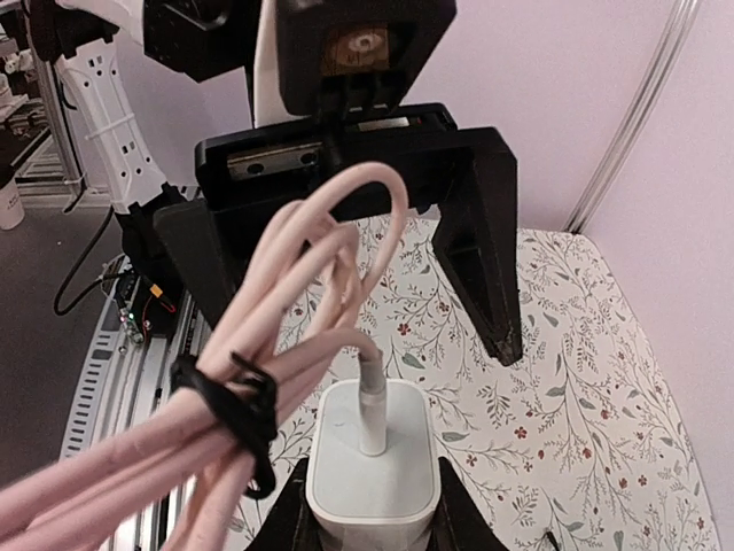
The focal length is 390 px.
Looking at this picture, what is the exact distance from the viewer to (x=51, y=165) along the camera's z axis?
0.644 metres

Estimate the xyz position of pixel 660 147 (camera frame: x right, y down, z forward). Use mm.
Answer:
(520, -224, 540)

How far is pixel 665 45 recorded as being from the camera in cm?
45.9

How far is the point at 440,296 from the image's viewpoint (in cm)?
57.0

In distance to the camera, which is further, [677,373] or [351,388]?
[677,373]

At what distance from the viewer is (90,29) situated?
0.273m

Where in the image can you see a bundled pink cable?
(287, 344)

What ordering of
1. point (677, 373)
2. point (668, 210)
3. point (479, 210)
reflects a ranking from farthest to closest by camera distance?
point (668, 210), point (677, 373), point (479, 210)

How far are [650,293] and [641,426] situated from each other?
24.7 cm

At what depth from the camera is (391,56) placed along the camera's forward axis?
0.086 meters

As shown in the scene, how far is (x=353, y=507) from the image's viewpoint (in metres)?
0.074

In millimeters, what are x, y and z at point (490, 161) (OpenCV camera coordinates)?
(43, -40, 131)

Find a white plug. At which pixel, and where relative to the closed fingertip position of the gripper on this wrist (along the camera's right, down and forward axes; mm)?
[373, 459], offset (0, -10, -11)

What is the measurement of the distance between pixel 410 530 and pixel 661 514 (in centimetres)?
56.0

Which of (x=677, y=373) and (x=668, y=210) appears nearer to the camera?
(x=677, y=373)

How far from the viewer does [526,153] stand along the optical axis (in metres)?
0.654

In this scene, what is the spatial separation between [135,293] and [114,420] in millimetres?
174

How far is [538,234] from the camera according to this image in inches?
28.28

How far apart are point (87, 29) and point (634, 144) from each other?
2.825ft
